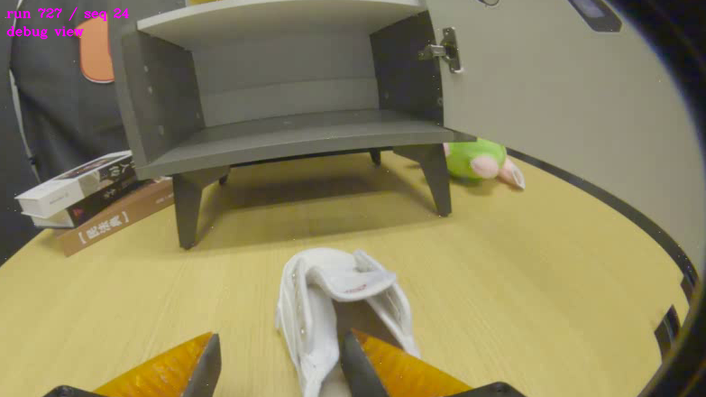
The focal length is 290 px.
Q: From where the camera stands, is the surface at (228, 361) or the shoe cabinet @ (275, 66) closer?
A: The surface at (228, 361)
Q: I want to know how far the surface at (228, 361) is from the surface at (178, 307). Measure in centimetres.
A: 9.0 centimeters
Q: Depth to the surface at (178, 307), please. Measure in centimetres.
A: 21.9 centimeters
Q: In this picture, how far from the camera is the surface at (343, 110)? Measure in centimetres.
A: 53.5 centimeters
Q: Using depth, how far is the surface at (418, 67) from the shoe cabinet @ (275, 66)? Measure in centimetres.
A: 26.2 centimeters
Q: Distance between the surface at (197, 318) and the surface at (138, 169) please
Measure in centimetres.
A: 18.3 centimeters
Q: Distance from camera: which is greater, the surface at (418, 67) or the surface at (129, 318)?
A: The surface at (418, 67)
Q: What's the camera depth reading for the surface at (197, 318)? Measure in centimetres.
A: 21.1 centimeters
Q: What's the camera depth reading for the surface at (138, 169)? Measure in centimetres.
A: 23.5 centimeters
